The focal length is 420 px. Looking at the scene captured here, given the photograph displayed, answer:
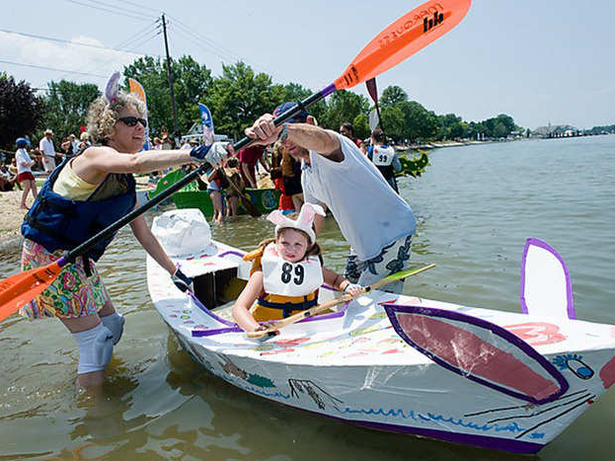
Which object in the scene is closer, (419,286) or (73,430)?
(73,430)

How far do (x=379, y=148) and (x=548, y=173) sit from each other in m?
12.7

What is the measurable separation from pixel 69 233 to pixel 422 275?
383cm

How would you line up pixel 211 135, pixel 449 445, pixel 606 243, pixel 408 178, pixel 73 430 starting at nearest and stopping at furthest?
pixel 449 445
pixel 73 430
pixel 211 135
pixel 606 243
pixel 408 178

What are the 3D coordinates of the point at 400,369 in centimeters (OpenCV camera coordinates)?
(41, 61, 185)

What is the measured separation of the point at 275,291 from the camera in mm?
2806

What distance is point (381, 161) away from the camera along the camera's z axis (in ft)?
24.3

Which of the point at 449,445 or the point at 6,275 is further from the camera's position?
the point at 6,275

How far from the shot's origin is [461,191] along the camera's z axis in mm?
13255

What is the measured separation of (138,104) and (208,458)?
2.08 meters

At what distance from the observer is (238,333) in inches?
106

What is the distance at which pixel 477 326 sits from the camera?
5.38 feet

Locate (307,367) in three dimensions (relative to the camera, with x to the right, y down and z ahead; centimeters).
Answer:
(0, 68, 209)

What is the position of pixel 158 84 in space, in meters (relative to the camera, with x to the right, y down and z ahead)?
(-17.37, -17.03, 49.20)

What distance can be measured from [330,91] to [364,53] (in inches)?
14.1

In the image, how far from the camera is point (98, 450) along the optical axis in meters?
2.41

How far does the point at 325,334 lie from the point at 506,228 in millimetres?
5786

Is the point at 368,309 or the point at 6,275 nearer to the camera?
the point at 368,309

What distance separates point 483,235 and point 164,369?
17.9 feet

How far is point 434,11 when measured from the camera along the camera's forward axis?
2.50m

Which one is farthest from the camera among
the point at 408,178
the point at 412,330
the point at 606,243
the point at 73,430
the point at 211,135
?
the point at 408,178

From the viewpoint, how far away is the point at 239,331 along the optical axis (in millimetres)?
2716

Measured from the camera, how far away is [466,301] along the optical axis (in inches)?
166
